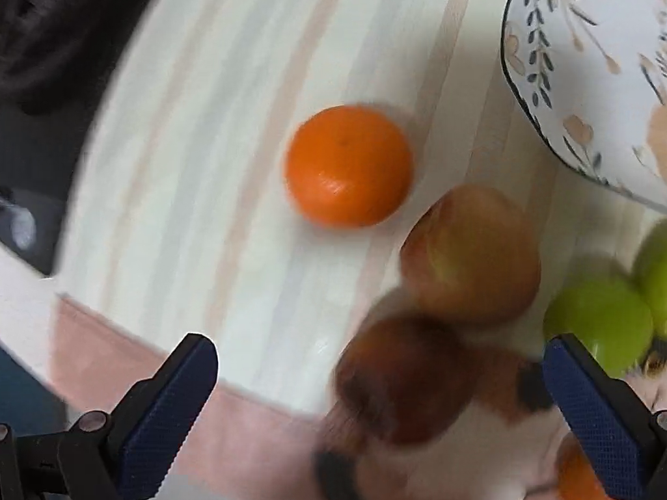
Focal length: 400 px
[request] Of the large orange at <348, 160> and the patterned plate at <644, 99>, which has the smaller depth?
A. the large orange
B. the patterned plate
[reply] A.
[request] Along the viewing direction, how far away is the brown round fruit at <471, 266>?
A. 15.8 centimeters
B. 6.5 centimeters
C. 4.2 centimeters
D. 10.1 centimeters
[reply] A.
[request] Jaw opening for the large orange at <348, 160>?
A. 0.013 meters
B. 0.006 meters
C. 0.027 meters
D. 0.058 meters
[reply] D.
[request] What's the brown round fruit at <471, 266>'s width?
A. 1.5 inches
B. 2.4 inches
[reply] B.
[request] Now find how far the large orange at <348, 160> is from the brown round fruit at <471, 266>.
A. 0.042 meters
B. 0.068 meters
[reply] B.
